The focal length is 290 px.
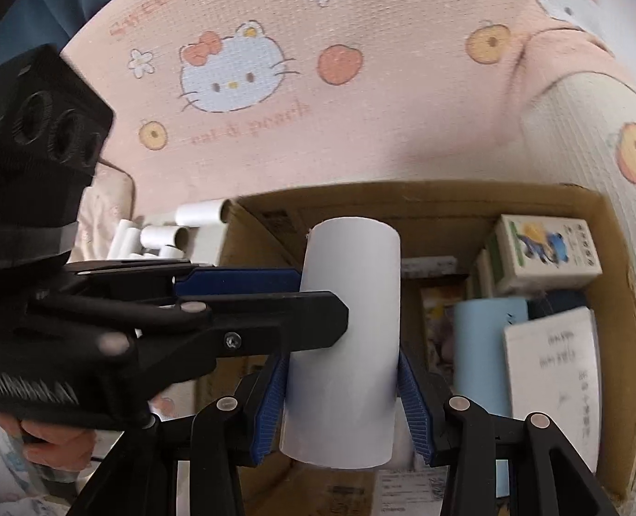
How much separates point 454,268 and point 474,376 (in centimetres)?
10.9

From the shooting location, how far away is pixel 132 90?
34.0 centimetres

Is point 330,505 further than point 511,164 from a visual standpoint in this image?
No

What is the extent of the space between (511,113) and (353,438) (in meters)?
0.388

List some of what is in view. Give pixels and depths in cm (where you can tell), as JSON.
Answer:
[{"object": "white tube", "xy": [348, 341], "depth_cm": 9.5}, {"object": "pale blue roll", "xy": [482, 355], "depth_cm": 16.0}, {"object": "cardboard box", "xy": [616, 286]}, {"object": "pink cat-print blanket", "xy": [338, 100], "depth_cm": 36.4}, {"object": "white printed booklet", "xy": [556, 369], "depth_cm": 12.4}, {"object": "rolled white mat", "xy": [348, 394], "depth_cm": 8.9}]

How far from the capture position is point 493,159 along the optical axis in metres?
0.324

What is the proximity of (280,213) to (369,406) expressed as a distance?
14.7cm

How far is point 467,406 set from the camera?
0.219 feet

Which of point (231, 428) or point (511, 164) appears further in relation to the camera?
point (511, 164)

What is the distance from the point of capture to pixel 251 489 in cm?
15.2

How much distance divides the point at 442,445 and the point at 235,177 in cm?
47.8

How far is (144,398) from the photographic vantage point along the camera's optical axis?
0.039 metres

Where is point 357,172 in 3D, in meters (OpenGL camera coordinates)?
(0.057, 0.127, -0.401)

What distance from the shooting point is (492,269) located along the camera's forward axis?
0.600 feet

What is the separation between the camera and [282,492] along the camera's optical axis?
0.164m

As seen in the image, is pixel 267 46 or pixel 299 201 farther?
pixel 267 46

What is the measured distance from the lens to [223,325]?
0.209ft

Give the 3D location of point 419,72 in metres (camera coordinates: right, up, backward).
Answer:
(0.129, 0.250, -0.301)
